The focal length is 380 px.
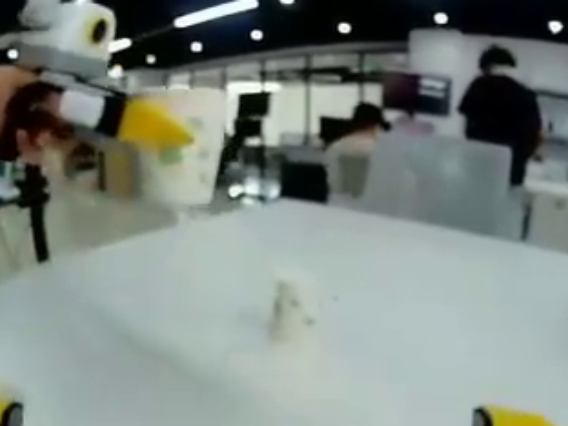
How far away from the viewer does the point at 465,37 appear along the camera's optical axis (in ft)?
14.278

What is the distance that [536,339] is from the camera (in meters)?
0.437

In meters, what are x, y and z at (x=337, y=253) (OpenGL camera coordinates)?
(0.110, -0.082, -0.782)

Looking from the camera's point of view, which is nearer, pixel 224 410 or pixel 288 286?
pixel 224 410

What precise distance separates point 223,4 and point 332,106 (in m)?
2.342

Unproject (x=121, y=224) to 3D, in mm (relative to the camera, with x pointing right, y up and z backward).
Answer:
(-1783, -114, -3983)

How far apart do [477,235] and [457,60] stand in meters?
4.432

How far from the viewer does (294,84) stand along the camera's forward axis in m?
5.816

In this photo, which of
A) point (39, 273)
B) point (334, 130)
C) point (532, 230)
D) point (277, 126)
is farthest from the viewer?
point (277, 126)

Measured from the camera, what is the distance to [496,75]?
1949mm

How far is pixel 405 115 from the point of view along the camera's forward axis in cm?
292.5

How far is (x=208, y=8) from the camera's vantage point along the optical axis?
429.4cm

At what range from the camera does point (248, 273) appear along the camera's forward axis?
0.656 meters

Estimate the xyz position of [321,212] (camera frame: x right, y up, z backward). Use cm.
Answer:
(11.5, 0.3, -118.1)

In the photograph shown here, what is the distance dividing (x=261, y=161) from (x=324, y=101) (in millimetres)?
1389

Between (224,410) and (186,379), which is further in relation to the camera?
(186,379)

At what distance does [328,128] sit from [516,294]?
4953 mm

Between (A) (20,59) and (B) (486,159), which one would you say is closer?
(A) (20,59)

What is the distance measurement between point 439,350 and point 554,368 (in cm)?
16.2

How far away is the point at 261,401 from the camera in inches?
13.06

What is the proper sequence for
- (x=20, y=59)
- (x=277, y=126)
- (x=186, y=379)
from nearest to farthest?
1. (x=20, y=59)
2. (x=186, y=379)
3. (x=277, y=126)

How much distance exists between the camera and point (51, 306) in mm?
480

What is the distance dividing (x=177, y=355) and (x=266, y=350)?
0.334 ft
